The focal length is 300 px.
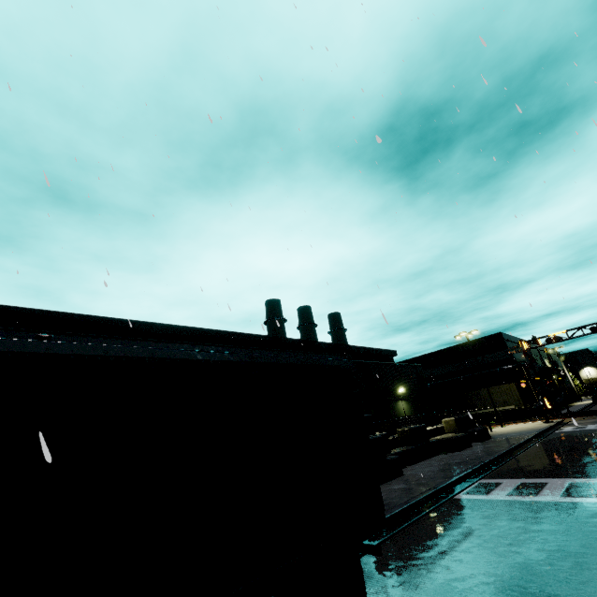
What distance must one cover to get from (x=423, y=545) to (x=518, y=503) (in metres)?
3.82

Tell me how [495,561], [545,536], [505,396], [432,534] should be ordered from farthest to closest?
[505,396]
[432,534]
[545,536]
[495,561]

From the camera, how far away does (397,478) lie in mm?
13383

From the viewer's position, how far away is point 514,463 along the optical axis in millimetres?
13927

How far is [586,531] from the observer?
631 cm

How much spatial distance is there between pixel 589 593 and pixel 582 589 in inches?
4.6

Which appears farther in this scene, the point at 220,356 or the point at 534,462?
the point at 534,462

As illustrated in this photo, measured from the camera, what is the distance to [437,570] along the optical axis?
18.7ft

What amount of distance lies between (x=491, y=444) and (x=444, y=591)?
701 inches

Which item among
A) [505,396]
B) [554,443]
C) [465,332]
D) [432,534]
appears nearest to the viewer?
[432,534]

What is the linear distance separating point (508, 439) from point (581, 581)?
1935 cm

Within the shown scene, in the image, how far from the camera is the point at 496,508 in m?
8.48

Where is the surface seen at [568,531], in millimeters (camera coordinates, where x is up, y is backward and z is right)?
(-5049, -6435, 5806)

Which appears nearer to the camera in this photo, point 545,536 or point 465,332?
point 545,536

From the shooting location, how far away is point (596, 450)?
1388cm

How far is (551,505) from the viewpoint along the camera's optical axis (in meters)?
8.02

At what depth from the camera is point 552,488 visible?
9402mm

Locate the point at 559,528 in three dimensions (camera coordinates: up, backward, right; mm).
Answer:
(-5145, -6637, 5781)

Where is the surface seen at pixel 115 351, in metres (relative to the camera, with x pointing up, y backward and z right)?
(-0.62, -3.37, -2.07)

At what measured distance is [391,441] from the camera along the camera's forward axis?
17524mm

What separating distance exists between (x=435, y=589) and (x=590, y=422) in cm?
2990

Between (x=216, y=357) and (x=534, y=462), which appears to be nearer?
(x=216, y=357)

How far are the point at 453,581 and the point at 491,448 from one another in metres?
15.5
